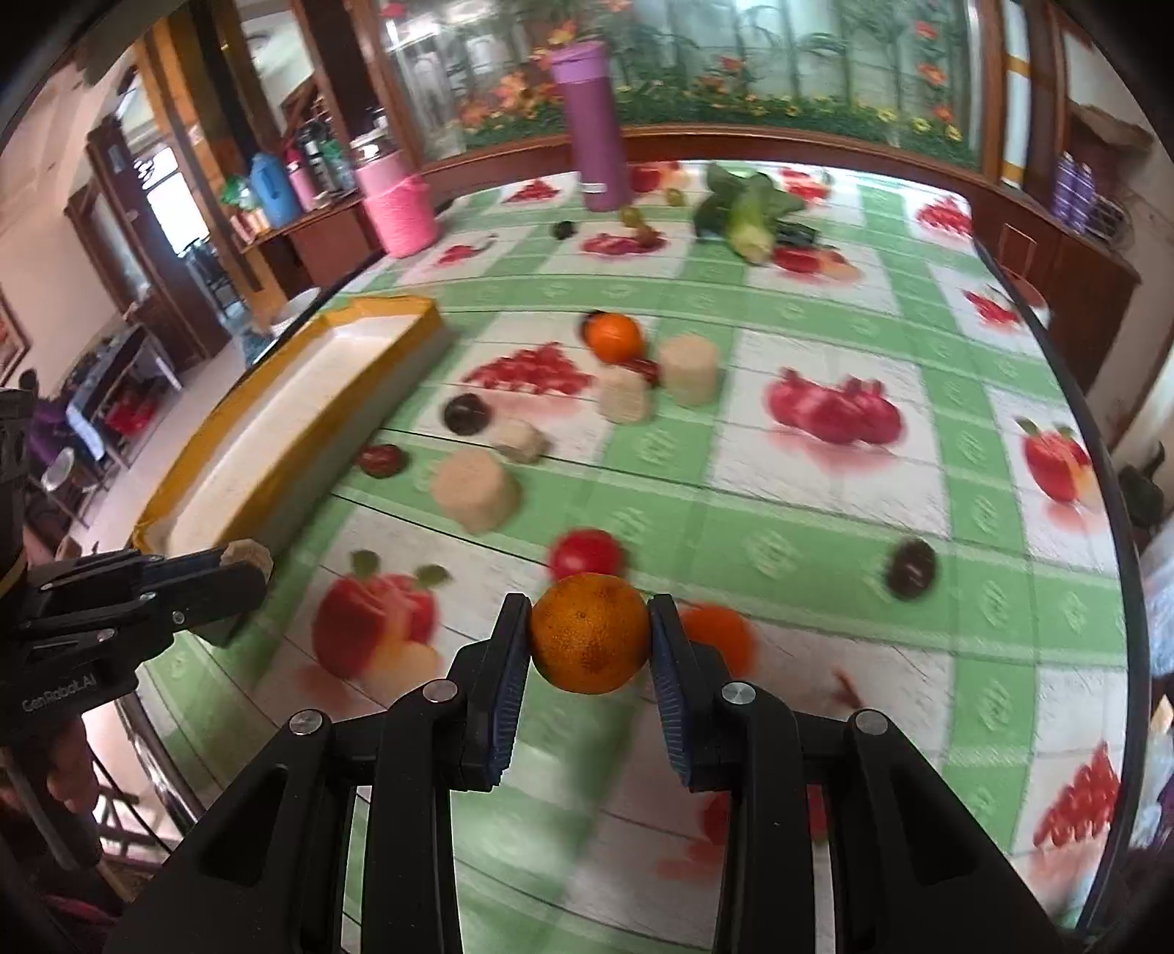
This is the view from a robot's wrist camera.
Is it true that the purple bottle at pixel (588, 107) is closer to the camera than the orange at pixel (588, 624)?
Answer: no
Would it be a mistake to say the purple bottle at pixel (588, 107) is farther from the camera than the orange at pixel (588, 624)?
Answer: no
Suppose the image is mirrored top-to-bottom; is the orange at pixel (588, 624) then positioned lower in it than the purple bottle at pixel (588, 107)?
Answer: no
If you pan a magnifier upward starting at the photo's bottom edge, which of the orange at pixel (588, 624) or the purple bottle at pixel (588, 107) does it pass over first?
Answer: the orange
